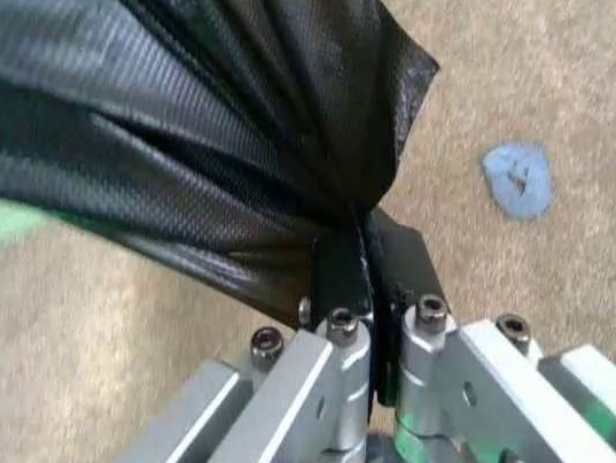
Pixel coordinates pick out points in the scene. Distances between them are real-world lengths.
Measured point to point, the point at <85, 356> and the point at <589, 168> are 54.0 cm apart.
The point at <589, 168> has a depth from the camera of 35.4 cm.
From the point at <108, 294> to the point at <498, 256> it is 41.2 cm.
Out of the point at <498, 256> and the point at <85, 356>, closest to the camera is the point at <498, 256>.
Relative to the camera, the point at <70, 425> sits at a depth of 39.2 cm.
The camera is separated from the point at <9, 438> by 40.2 cm.
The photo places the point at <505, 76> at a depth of 39.7 cm.
